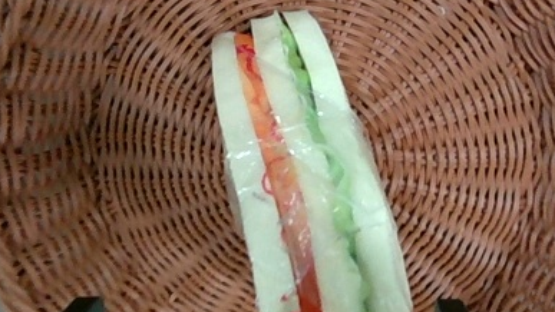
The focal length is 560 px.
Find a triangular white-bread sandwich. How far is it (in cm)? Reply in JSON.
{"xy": [319, 229], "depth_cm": 18.1}
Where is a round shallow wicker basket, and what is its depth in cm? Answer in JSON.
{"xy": [491, 29], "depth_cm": 25.6}
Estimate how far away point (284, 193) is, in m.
0.191
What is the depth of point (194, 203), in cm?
27.6
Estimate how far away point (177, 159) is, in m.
0.273
